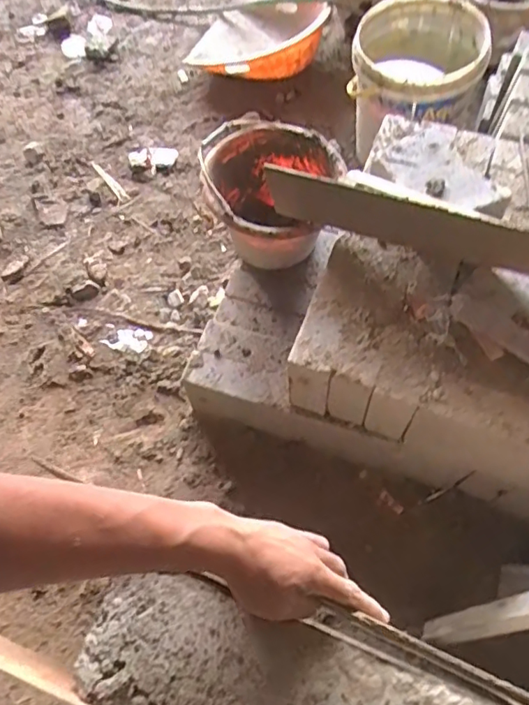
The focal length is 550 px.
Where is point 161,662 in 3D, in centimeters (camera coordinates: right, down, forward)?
(-9.0, 27.2, 48.6)

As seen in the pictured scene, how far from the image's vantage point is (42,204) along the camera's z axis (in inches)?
63.29

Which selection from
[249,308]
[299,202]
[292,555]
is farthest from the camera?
[249,308]

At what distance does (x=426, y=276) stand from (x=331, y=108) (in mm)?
932

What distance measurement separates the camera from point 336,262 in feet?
3.277

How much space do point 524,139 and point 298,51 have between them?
2.701 feet

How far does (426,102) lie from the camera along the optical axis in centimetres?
126.5

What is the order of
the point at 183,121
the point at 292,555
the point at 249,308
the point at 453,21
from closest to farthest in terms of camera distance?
1. the point at 292,555
2. the point at 249,308
3. the point at 453,21
4. the point at 183,121

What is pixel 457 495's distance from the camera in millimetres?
1178

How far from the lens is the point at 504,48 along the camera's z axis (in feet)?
5.137

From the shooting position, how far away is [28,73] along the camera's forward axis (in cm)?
188.8

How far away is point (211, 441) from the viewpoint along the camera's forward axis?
1.270 metres

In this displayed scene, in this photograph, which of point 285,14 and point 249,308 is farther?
point 285,14

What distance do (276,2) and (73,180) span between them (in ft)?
2.864

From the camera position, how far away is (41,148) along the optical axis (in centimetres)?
169.0

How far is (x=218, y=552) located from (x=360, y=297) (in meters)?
0.614

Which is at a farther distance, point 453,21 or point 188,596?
point 453,21

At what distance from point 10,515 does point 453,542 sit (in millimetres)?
1034

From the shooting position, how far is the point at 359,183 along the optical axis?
0.931 m

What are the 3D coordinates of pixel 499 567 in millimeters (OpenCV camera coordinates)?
(476, 435, 1121)

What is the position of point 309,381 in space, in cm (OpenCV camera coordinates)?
(7.7, 5.0, 94.8)

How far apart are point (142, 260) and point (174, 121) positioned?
1.697 ft

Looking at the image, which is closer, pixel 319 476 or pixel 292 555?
pixel 292 555
